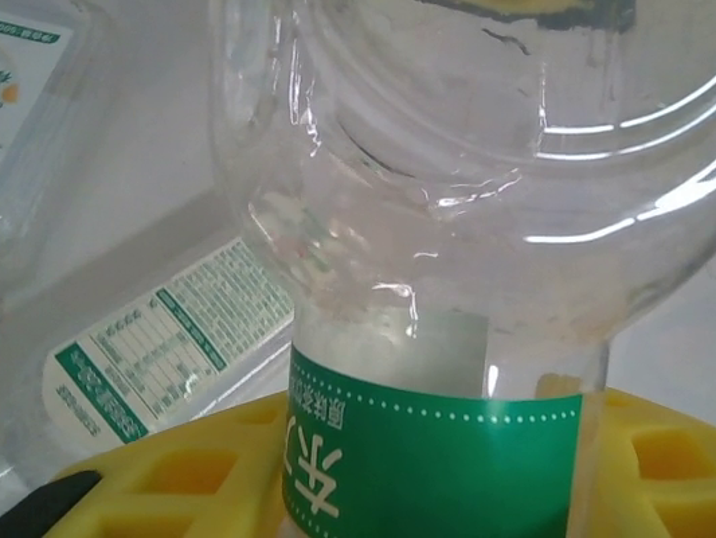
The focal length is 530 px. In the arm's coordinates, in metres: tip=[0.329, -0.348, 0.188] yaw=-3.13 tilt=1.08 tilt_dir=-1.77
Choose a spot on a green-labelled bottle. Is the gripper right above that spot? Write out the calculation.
Green-labelled bottle: pixel (442, 464)
Going straight down, the gripper lands at: (283, 502)
Gap right in the picture ≈ -0.013 m (measured in the arm's xy plane; from this camera angle, the point appears right of the landing spot)
Gap up in the picture ≈ -0.016 m (measured in the arm's xy plane; from this camera angle, the point appears above the landing spot)
Picture right, in the arm's axes = (cos(yaw), sin(yaw)) = (cos(-3.13), sin(-3.13)) = (-1.000, -0.012)
Picture up, in the arm's axes = (-sin(yaw), cos(yaw)) = (0.012, -1.000)
Move = gap right × picture right + gap up × picture up = -0.013 × (-1.000, -0.012) + (-0.016) × (0.012, -1.000) = (0.013, 0.016) m
New position = tip + move = (0.329, -0.348) + (0.013, 0.016) = (0.342, -0.332) m
Distance to move = √(0.013² + 0.016²) = 0.021 m
Lined up (within 0.02 m)? 0.021 ≥ 0.02, so no
